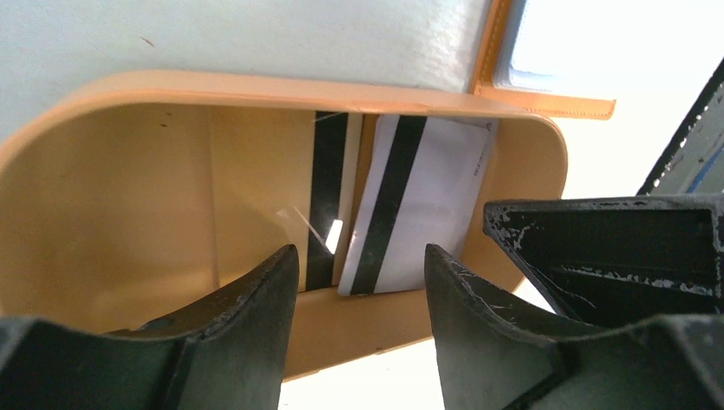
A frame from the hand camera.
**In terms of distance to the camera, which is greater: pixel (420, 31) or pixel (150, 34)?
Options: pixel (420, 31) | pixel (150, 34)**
pixel (420, 31)

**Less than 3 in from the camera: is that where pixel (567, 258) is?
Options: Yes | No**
No

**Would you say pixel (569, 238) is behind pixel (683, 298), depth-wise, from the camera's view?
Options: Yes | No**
Yes

